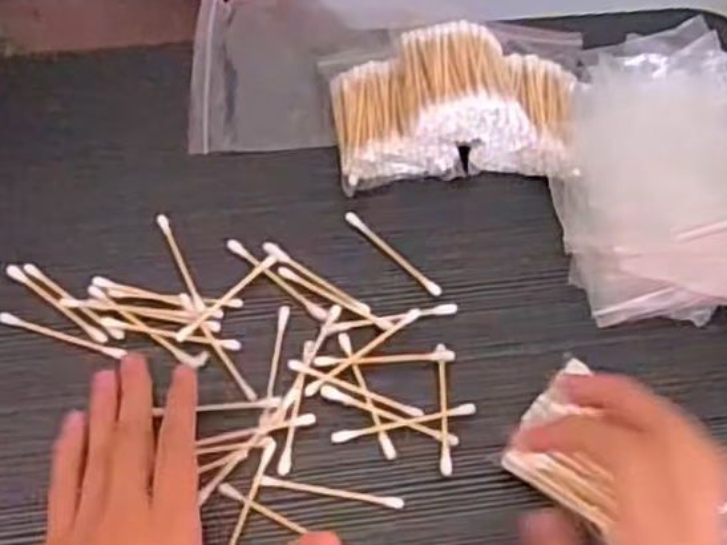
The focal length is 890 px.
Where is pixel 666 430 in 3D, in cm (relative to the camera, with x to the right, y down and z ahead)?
(10.7, 5.6, 31.4)

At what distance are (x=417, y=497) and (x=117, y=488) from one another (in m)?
0.13

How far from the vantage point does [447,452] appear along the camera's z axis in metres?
0.42

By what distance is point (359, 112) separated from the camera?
0.50m

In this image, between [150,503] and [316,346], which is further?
[316,346]

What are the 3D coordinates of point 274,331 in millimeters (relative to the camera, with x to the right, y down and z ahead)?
(-45, 30, 452)

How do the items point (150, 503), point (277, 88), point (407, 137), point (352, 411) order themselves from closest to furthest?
point (150, 503)
point (352, 411)
point (407, 137)
point (277, 88)

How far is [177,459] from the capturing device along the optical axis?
0.38 m

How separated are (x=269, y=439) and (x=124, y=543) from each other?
3.32 inches

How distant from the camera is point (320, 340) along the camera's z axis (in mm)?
446

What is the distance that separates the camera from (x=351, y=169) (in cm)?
49.5

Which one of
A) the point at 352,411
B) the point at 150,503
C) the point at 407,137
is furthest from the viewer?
the point at 407,137

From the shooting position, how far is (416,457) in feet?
1.37

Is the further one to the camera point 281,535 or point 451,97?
point 451,97

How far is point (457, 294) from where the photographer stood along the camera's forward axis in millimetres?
464

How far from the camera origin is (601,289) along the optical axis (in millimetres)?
452

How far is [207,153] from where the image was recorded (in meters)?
0.51

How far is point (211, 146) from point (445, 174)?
0.449 ft

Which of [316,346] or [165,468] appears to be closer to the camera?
[165,468]

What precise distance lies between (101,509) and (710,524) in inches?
9.50

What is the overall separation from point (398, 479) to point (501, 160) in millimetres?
193

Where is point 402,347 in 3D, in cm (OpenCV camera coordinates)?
(1.9, 3.8, 44.8)

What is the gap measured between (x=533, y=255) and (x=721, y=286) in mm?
96
